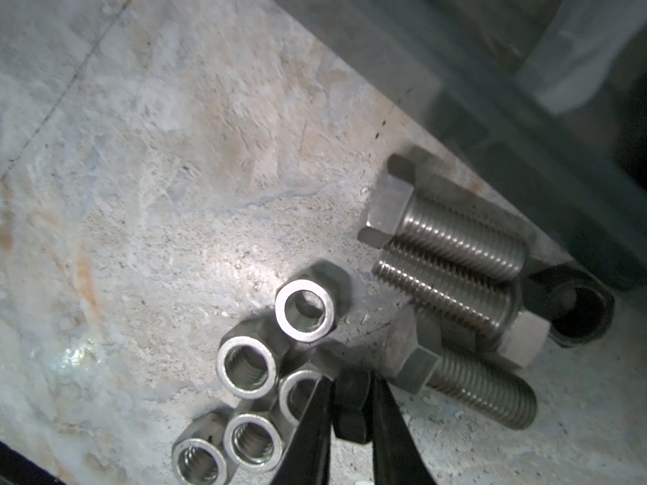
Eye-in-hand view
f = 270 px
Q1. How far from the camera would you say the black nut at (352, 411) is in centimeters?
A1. Approximately 8.5 centimetres.

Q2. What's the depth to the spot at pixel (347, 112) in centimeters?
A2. Approximately 9.2 centimetres.

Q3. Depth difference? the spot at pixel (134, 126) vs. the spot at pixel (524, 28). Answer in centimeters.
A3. Approximately 3.6 centimetres.

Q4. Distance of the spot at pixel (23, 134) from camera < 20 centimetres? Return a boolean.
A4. True

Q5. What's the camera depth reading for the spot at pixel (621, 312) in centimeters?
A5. Approximately 8.3 centimetres.

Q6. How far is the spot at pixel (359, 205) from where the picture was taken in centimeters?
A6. Approximately 9.6 centimetres.

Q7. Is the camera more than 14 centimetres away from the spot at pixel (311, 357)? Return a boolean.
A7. False

